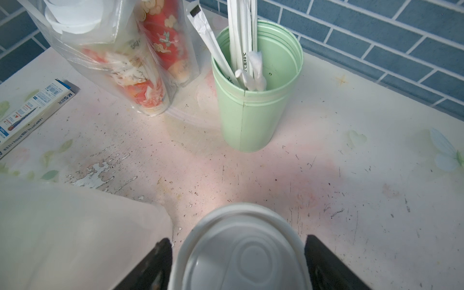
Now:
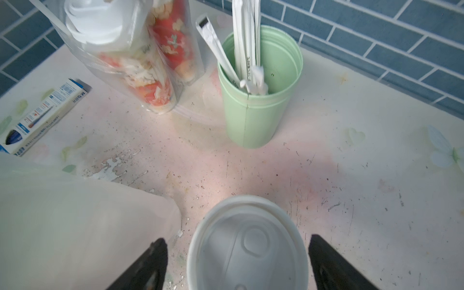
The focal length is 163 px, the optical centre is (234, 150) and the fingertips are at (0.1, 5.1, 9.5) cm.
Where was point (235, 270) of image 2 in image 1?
out of view
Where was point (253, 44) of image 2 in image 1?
[250, 38]
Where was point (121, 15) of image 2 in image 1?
[103, 2]
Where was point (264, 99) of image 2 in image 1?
[262, 95]
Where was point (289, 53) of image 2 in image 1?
[288, 49]
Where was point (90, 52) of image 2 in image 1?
[71, 44]
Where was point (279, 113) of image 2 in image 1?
[278, 113]
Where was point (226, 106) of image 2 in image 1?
[221, 105]
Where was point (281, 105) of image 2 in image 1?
[280, 104]
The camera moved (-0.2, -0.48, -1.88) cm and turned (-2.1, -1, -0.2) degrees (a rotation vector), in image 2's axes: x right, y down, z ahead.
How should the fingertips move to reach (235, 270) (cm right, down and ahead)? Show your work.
Same point in image 1: out of view, so can't triangulate
Estimated depth ≈ 11.5 cm
Right of the camera ≈ 0.1 cm
Down from the camera ≈ 7.9 cm
Offset = (right, down, depth) - fingertips = (0.1, 7.9, 11.5) - (0.1, 5.1, 9.5) = (0.0, 2.8, 2.0) cm
Between the fingers? no
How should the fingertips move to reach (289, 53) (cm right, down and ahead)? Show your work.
Same point in image 1: (288, 49)
Lens distortion: small
Corrected for the turn = (288, 49) rotated by (2.1, 1, 0.2) degrees = (293, 40)
Shift in y = 40 - 53 = -13 px
Pixels from centre = 40 - 150 = -110 px
Depth = (focal length · move down - pixels from centre · move ahead) / shift = (163 · (-0.48) - (-110) · (-1.88)) / (-13) = (-78.24 - 206.8) / (-13) = -285.04 / (-13) = 21.9 cm
Right of the camera ≈ 7.4 cm
Down from the camera ≈ -12.2 cm
Offset = (right, down, depth) - fingertips = (7.4, -12.2, 21.9) - (0.1, 5.1, 9.5) = (7.3, -17.3, 12.4) cm
Between the fingers? no
